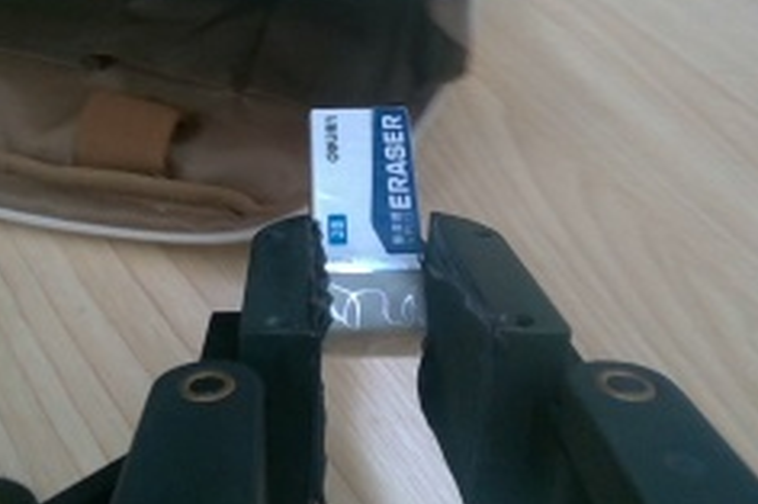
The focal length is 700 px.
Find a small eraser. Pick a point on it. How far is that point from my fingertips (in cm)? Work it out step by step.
Where the fingertips would meet: pixel (365, 274), depth ≈ 11.2 cm
Small eraser: pixel (364, 207), depth ≈ 9.9 cm
Forward = object depth - fingertip depth = 9.9 - 11.2 = -1.3 cm
Right of the fingertips ≈ -0.1 cm
Down from the fingertips ≈ -1.0 cm
Straight-line distance = sqrt(forward^2 + right^2 + down^2) = sqrt((-1.3)^2 + (-0.1)^2 + (-1.0)^2) = 1.6 cm
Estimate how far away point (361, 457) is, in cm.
15.2
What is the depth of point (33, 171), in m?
0.174
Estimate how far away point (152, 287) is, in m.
0.172
